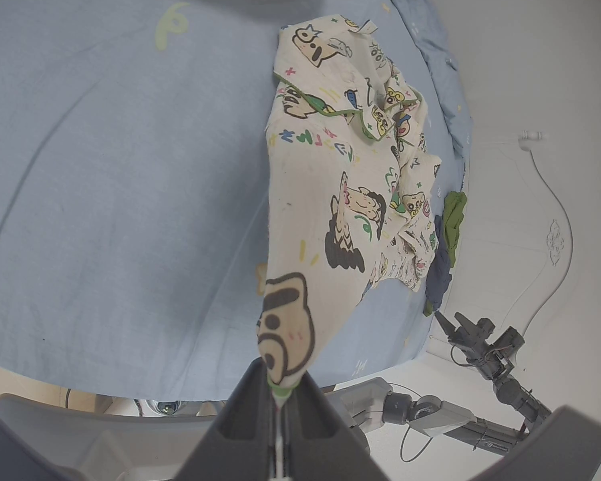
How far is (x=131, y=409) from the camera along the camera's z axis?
0.250 meters

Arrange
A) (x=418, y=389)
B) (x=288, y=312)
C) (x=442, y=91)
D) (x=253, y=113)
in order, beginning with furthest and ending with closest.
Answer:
(x=418, y=389) → (x=442, y=91) → (x=253, y=113) → (x=288, y=312)

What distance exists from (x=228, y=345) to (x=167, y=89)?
19.8 cm

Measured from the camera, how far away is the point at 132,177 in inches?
3.82

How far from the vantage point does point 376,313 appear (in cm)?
35.8

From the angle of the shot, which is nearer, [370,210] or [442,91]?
[370,210]

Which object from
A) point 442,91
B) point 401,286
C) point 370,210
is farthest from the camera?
point 442,91

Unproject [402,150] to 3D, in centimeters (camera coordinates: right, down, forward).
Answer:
(15.2, -13.3, 28.2)

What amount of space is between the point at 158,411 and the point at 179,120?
0.484 meters

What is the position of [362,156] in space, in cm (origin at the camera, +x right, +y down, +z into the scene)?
(6.6, -8.6, 20.6)

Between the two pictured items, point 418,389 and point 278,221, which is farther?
point 418,389

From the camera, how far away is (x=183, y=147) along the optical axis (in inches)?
4.60

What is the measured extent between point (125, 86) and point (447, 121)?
98.1 cm

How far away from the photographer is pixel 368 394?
42.9 centimetres

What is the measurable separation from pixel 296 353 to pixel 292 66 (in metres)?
0.204

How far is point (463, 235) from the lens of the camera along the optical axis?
964 mm

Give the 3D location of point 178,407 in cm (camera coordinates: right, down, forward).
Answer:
(-23.7, 33.5, 29.7)

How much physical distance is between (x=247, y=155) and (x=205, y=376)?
0.606 feet

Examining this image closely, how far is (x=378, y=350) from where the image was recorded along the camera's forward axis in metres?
0.417

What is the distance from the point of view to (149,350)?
0.111 metres

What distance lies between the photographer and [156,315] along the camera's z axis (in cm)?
11.5

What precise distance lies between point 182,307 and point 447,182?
0.914m

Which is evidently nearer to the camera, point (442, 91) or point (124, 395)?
point (124, 395)
